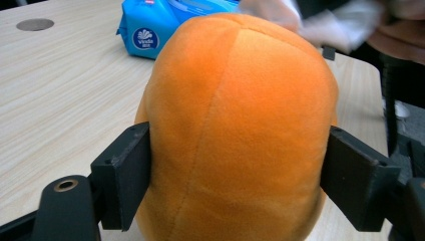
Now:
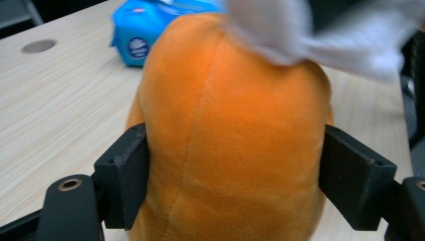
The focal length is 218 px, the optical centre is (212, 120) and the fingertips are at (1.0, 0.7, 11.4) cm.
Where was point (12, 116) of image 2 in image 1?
[10, 93]
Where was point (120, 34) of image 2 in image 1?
[128, 23]
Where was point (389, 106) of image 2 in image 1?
[371, 110]
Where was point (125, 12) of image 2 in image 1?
[136, 2]
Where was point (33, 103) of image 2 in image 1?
[33, 82]
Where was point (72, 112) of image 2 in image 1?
[75, 95]
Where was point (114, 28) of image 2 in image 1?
[121, 16]
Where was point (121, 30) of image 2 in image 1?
[129, 19]
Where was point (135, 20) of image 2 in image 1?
[145, 11]
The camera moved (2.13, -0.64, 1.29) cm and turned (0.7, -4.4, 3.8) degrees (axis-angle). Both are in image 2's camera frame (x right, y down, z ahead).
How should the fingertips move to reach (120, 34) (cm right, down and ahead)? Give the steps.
Same point in image 1: (128, 23)
Lens distortion: small
Without the rotation = (128, 23) rotated by (-0.7, 4.4, -3.8) degrees = (141, 34)
Shift in x = 141 - 120 = 21 px
Pixels from centre = 141 - 212 = -71 px
Depth = (focal length * move right - pixels from centre * move ahead) / shift = (218 * 2.13 - (-71) * 1.29) / 21 = (464.34 - (-91.59)) / 21 = 555.93 / 21 = 26.5 cm
Right of the camera = (x - centre x) * depth / focal length = (120 - 212) * 26.5 / 218 = -11.2 cm
Down from the camera = (y - centre y) * depth / focal length = (34 - 120) * 26.5 / 218 = -10.5 cm
From the fingertips = (right, down, depth) - fingertips = (-11.2, -10.5, 26.5) - (1.0, 0.7, 11.4) = (-12.2, -11.2, 15.1) cm
If I closed now, would that point be between the fingertips? no
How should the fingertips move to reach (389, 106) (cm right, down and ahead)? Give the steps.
Same point in image 1: (371, 110)
Lens distortion: small
Without the rotation = (371, 110) rotated by (-0.7, 4.4, -3.8) degrees = (397, 100)
Shift in x = 397 - 389 = 8 px, too small to triangulate
Depth ≈ 24.1 cm
Right of the camera ≈ 19.8 cm
Down from the camera ≈ -1.5 cm
From the fingertips = (right, down, depth) - fingertips = (19.8, -1.5, 24.1) - (1.0, 0.7, 11.4) = (18.8, -2.2, 12.7) cm
If I closed now, would that point be between the fingertips? no
